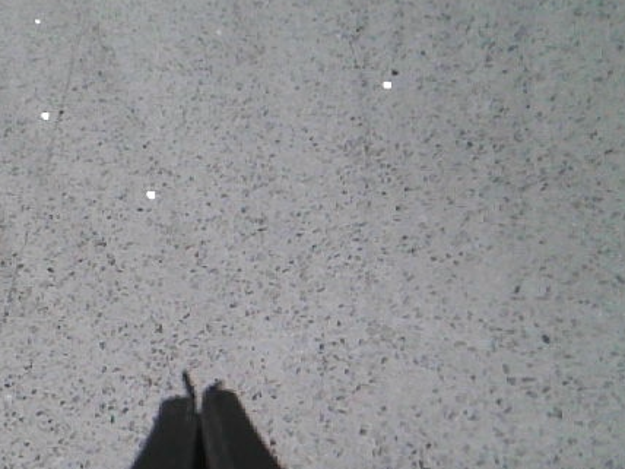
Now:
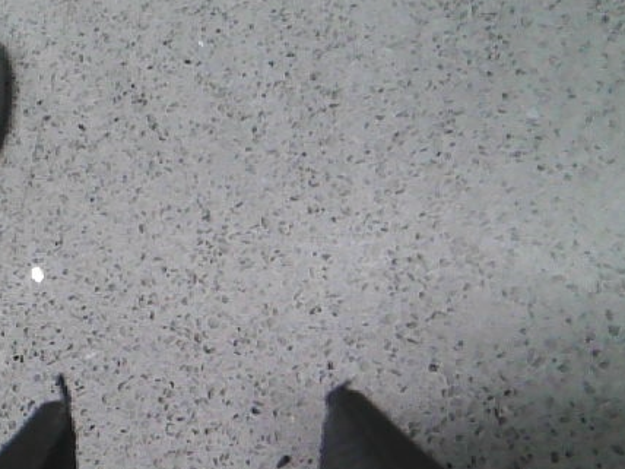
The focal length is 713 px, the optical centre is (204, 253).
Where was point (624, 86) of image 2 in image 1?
[491, 191]
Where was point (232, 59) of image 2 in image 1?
[177, 203]
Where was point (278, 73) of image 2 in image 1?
[214, 210]
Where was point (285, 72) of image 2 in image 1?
[220, 209]
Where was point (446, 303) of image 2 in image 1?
[367, 375]
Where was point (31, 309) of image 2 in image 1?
[2, 428]
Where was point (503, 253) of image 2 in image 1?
[410, 329]
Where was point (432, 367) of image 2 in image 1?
[362, 432]
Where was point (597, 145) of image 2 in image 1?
[477, 236]
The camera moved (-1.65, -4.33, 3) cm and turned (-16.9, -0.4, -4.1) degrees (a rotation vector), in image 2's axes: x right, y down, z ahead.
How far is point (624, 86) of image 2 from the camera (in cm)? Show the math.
In image 1: (491, 191)
Lens distortion: small
Without the rotation = (491, 191) rotated by (16.9, 0.4, 4.1) degrees = (529, -10)
Parallax in y = -10 − 86 = -96 px
Pixels from centre = -10 − 253 = -263 px
Depth = (focal length × move down − pixels from centre × move ahead) / parallax = (713 × (-4.33) − (-263) × 3) / (-96) = (-3087.29 − (-789)) / (-96) = -2298.29 / (-96) = 23.9 cm
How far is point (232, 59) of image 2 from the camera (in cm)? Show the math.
In image 1: (177, 203)
Lens distortion: small
Without the rotation = (177, 203) rotated by (16.9, 0.4, 4.1) degrees = (192, -21)
Parallax in y = -21 − 59 = -80 px
Pixels from centre = -21 − 253 = -274 px
Depth = (focal length × move down − pixels from centre × move ahead) / parallax = (713 × (-4.33) − (-274) × 3) / (-80) = (-3087.29 − (-822)) / (-80) = -2265.29 / (-80) = 28.3 cm
